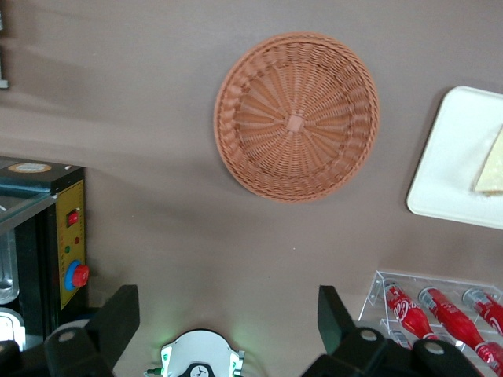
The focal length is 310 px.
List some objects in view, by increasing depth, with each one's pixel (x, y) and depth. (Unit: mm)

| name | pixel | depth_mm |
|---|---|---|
| round wicker basket | [296, 117] | 574 |
| red soda bottle | [409, 313] | 594 |
| red soda bottle | [457, 323] | 599 |
| white rectangular tray | [468, 123] | 604 |
| red soda bottle | [475, 298] | 685 |
| clear plastic bin | [375, 310] | 727 |

